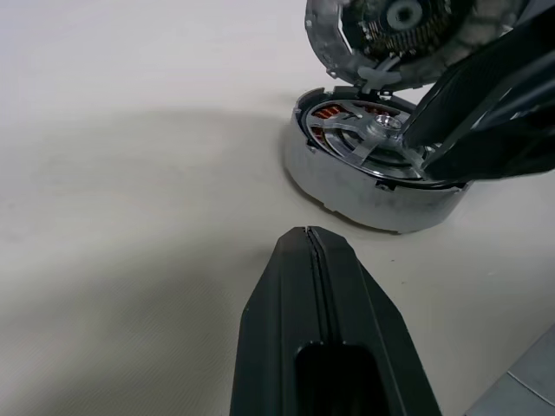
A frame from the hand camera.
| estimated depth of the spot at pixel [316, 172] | 0.15 m |
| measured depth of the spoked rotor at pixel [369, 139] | 0.16 m |
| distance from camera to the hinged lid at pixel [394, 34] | 0.14 m |
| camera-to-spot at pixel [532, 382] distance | 0.11 m |
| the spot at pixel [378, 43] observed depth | 0.15 m |
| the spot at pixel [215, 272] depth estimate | 0.12 m |
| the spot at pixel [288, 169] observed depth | 0.18 m |
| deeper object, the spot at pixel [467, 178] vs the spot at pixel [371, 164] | the spot at pixel [371, 164] |
